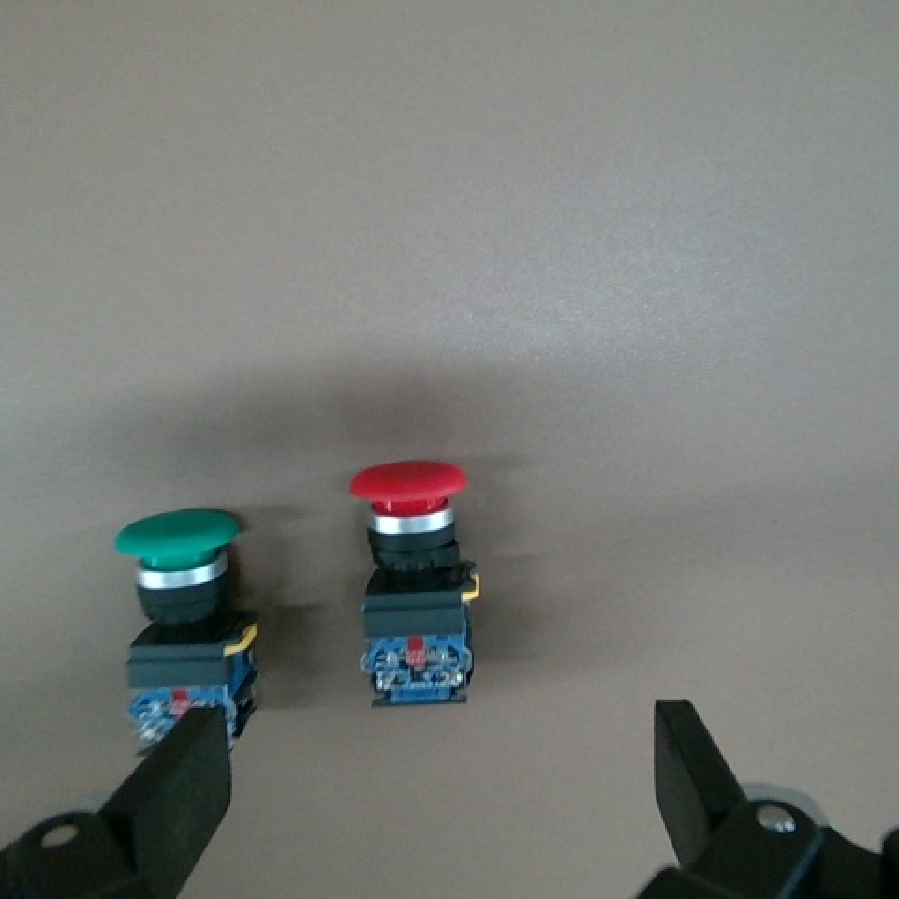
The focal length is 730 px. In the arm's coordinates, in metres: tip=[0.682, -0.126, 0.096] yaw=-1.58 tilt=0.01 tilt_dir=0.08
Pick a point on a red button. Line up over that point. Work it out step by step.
Red button: at (399, 487)
Where the gripper would land: (455, 608)
Gap right in the picture ~ -0.017 m
Gap up in the picture ~ 0.041 m
Picture right, in the arm's axes = (cos(yaw), sin(yaw)) = (cos(-1.58), sin(-1.58)) = (-0.009, -1.000)
Picture up, in the arm's axes = (-sin(yaw), cos(yaw)) = (1.000, -0.009)
Move = gap right * picture right + gap up * picture up = -0.017 * (-0.009, -1.000) + 0.041 * (1.000, -0.009) = (0.041, 0.017) m
Target = tip + move = (0.682, -0.126) + (0.041, 0.017) = (0.723, -0.109) m
Distance to move = sqrt(0.041**2 + 0.017**2) = 0.044 m
Already lined up (within 0.02 m)? 0.044 >= 0.02, so no
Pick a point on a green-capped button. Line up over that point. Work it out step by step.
Green-capped button: at (171, 542)
Where the gripper would land: (455, 608)
Gap right in the picture ~ -0.092 m
Gap up in the picture ~ 0.024 m
Picture right, in the arm's axes = (cos(yaw), sin(yaw)) = (cos(-1.58), sin(-1.58)) = (-0.009, -1.000)
Picture up, in the arm's axes = (-sin(yaw), cos(yaw)) = (1.000, -0.009)
Move = gap right * picture right + gap up * picture up = -0.092 * (-0.009, -1.000) + 0.024 * (1.000, -0.009) = (0.025, 0.092) m
Target = tip + move = (0.682, -0.126) + (0.025, 0.092) = (0.707, -0.034) m
Distance to move = sqrt(0.025**2 + 0.092**2) = 0.095 m
Already lined up (within 0.02 m)? 0.095 >= 0.02, so no
